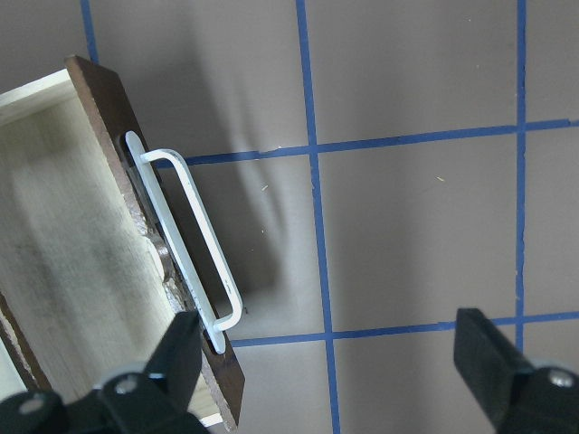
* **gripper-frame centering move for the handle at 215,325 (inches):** left by 3.4, down by 3.8
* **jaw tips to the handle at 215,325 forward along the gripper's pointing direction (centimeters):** 18.7
